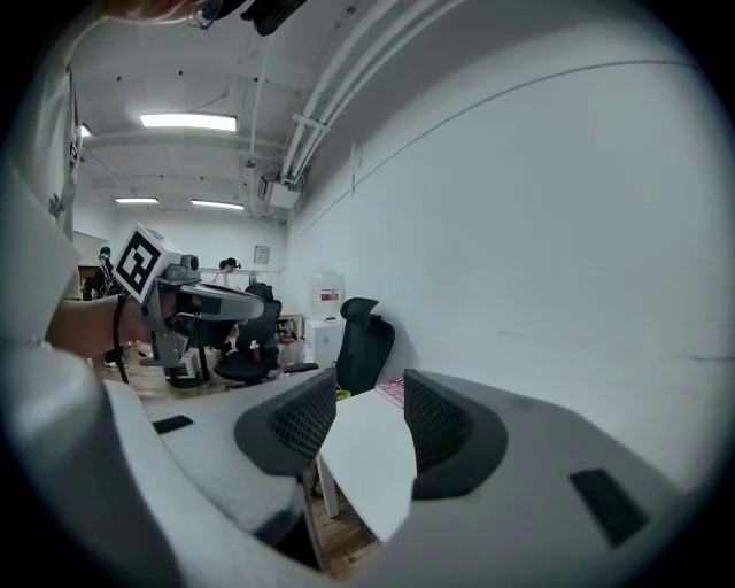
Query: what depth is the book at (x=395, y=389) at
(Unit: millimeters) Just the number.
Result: 669
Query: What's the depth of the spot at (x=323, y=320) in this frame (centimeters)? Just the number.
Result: 157.5
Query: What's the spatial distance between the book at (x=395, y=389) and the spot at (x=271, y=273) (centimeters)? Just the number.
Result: 539.9
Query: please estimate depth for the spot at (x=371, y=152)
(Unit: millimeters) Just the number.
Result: 1297
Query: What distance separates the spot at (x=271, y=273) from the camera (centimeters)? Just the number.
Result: 495.5
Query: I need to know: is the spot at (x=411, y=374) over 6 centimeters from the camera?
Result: Yes
